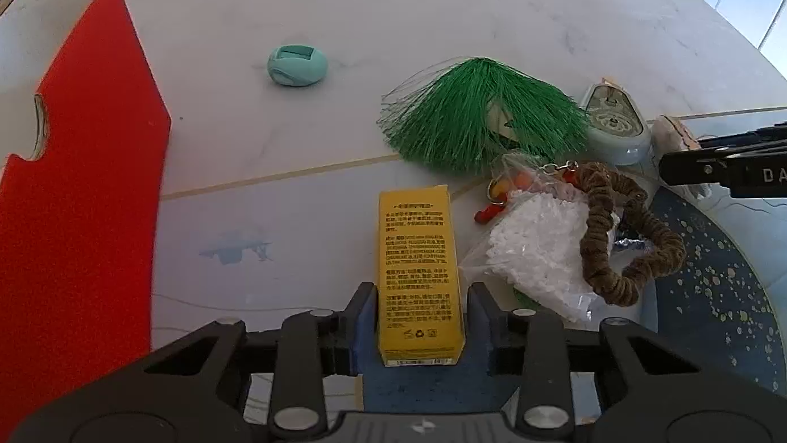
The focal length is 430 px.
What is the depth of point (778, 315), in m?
0.193
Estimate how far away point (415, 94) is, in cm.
27.5
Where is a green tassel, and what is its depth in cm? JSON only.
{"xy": [478, 110], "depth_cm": 21.7}
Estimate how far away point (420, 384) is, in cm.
16.7
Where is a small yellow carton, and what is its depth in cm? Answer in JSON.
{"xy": [421, 327], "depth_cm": 14.9}
